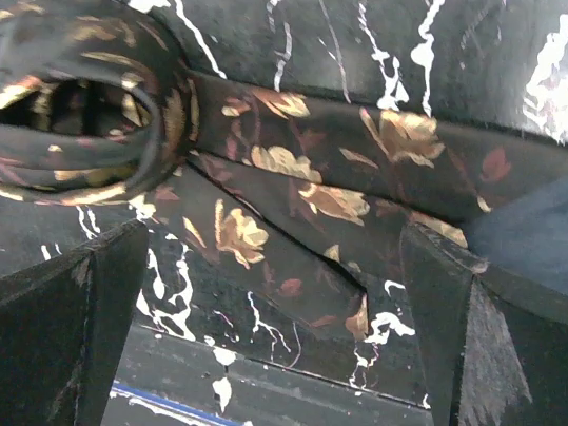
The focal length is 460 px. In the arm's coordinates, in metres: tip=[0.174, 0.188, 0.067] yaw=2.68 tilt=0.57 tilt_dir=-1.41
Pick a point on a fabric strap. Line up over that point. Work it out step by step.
Fabric strap: pixel (287, 178)
Spot straight below the gripper: (315, 176)
Gap right in the picture ≈ -0.012 m
Gap up in the picture ≈ -0.003 m
Picture right, in the arm's axes = (cos(yaw), sin(yaw)) = (cos(2.68), sin(2.68)) = (-0.895, 0.445)
Picture up, in the arm's axes = (-sin(yaw), cos(yaw)) = (-0.445, -0.895)
Move = gap right · picture right + gap up · picture up = -0.012 · (-0.895, 0.445) + (-0.003) · (-0.445, -0.895) = (0.012, -0.003) m
Goal = tip + move = (0.174, 0.188) + (0.012, -0.003) = (0.186, 0.185) m
Distance to move = √(0.012² + (-0.003)²) = 0.012 m
Lined up before the move (within 0.02 m)? 0.012 < 0.02, so yes
